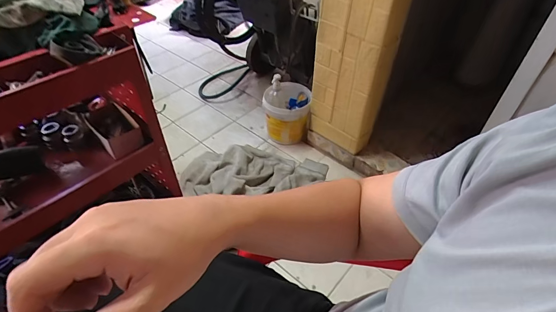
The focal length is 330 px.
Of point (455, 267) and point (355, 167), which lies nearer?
point (455, 267)

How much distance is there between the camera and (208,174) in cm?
120.9

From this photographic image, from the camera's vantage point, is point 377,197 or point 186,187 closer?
point 377,197

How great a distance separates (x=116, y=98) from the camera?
857mm

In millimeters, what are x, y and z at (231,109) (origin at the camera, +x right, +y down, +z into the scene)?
(-212, -212, 1489)

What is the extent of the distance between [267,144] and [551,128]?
117.6 centimetres

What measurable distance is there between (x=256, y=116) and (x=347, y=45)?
60.2cm

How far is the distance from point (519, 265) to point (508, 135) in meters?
0.090

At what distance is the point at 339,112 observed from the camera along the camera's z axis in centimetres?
117.2

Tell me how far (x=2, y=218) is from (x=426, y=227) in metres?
0.820

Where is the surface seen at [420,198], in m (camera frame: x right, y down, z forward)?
(0.120, 0.036, 0.279)

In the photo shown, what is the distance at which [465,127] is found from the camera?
4.540ft

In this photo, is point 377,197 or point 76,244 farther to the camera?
point 377,197

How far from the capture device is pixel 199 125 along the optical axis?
139.2 centimetres

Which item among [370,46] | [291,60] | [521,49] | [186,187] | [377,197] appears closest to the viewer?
[377,197]

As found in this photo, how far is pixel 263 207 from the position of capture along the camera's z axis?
0.276 meters

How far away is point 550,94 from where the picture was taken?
0.799 metres

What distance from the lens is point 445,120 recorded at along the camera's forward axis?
1.373m

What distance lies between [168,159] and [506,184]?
0.766 meters

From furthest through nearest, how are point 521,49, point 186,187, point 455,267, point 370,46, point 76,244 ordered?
point 521,49
point 186,187
point 370,46
point 455,267
point 76,244

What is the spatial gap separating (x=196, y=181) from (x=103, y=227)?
1.021 meters

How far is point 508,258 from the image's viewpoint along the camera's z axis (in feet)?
0.609

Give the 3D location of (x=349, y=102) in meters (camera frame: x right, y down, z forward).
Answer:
(0.239, -0.180, 1.109)
